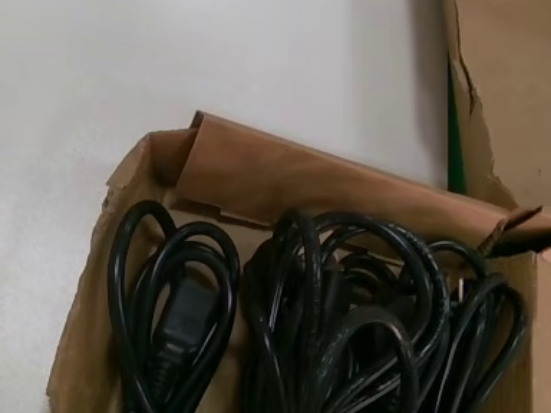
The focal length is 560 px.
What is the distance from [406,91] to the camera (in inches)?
15.14

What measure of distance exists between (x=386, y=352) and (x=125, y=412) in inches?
4.54

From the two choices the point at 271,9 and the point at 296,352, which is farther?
the point at 271,9

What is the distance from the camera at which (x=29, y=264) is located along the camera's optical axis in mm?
267

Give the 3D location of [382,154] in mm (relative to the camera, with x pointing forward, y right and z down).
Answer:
(358, 67, -33)

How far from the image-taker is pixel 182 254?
270 millimetres

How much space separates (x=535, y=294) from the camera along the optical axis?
301 mm

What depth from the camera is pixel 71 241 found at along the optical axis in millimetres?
277

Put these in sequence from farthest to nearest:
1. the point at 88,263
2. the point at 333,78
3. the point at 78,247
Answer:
1. the point at 333,78
2. the point at 78,247
3. the point at 88,263

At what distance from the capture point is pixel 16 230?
271 mm

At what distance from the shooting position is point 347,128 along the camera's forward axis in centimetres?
35.6

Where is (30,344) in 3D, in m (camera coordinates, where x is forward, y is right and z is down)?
(0.254, -0.113, 0.064)

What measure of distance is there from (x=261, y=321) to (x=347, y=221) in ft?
0.225

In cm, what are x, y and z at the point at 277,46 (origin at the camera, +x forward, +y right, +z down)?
(36.3, 0.1, -10.2)

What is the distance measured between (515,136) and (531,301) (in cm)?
14.0

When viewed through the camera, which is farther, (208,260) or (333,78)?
(333,78)

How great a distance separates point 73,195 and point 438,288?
187mm

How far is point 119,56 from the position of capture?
32.5 cm

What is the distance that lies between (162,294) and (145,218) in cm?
3.8

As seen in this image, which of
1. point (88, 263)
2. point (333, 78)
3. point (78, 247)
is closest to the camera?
point (88, 263)

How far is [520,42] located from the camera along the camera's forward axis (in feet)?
1.417

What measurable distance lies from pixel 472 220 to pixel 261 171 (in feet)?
0.386
